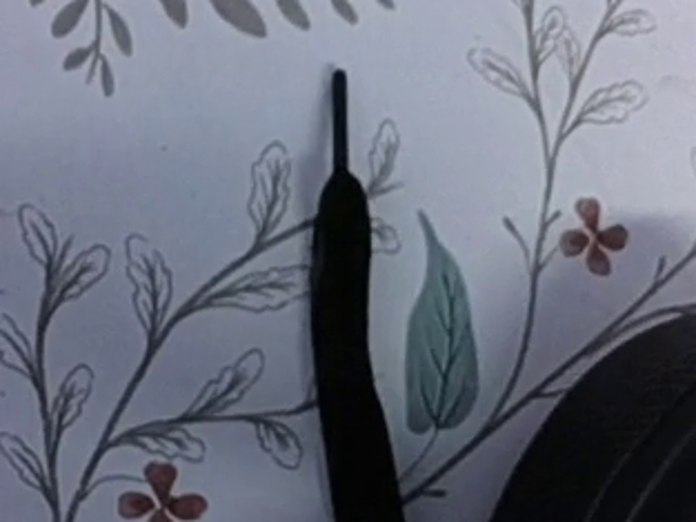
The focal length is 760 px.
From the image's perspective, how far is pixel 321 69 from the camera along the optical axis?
0.121 metres

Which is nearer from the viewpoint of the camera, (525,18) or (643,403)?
(643,403)

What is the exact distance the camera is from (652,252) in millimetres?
136

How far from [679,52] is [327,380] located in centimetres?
9.9

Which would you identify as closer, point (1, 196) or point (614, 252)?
point (1, 196)

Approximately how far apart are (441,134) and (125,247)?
5.5 cm

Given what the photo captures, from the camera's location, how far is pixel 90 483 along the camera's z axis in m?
0.105

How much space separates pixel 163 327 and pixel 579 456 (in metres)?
0.064

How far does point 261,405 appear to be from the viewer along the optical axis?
11.3 centimetres

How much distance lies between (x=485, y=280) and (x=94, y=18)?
0.077 metres

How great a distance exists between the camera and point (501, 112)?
5.11 inches

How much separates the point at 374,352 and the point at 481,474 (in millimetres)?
28

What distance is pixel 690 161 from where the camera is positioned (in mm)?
141

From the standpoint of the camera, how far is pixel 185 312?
0.111 meters

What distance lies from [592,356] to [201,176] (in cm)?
7.4

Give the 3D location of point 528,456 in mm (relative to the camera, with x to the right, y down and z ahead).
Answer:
(30, 32, 120)

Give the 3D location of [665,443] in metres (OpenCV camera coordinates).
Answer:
(0.044, 0.025, 0.097)

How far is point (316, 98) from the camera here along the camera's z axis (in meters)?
0.120

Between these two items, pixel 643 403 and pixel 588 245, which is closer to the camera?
pixel 643 403

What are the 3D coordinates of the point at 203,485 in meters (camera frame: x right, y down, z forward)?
(-0.022, 0.034, 0.109)

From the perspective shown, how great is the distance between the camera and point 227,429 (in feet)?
0.365
